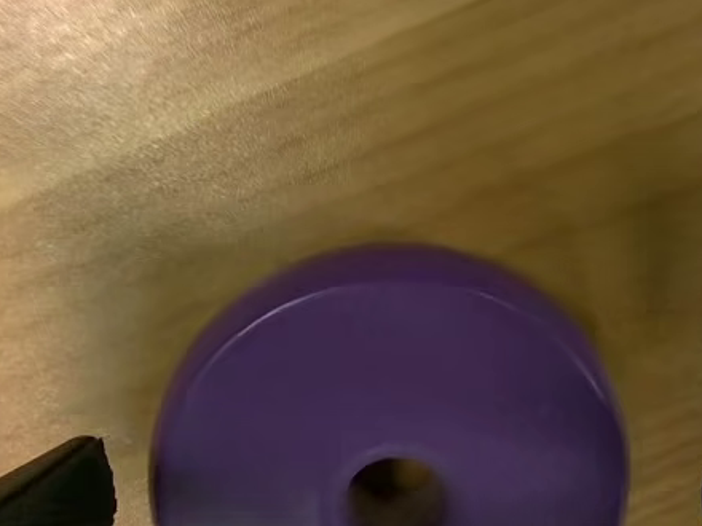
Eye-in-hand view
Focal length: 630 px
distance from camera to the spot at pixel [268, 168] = 10.4 cm
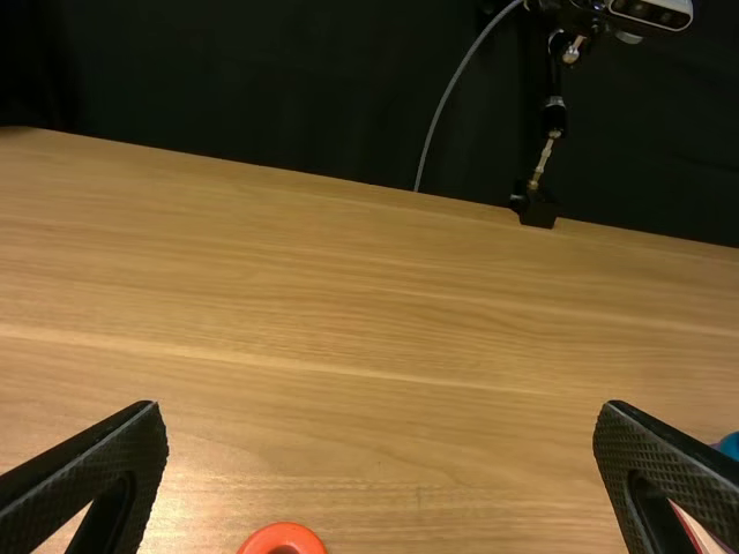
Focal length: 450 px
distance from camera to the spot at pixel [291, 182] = 56.8 cm
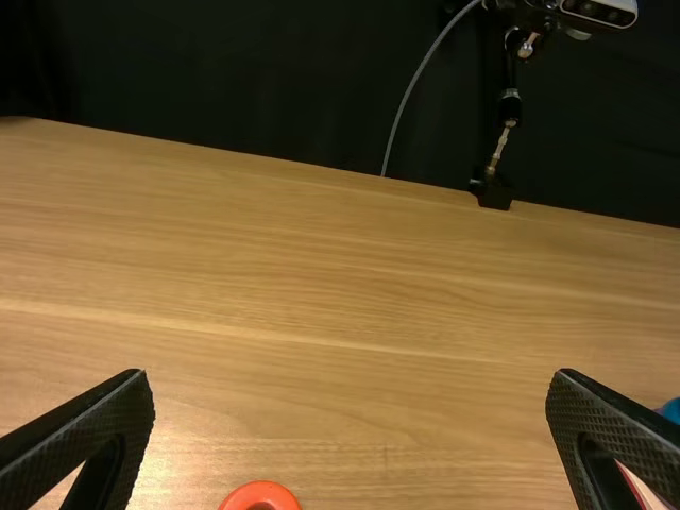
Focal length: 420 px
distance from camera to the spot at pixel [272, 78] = 59.7 cm
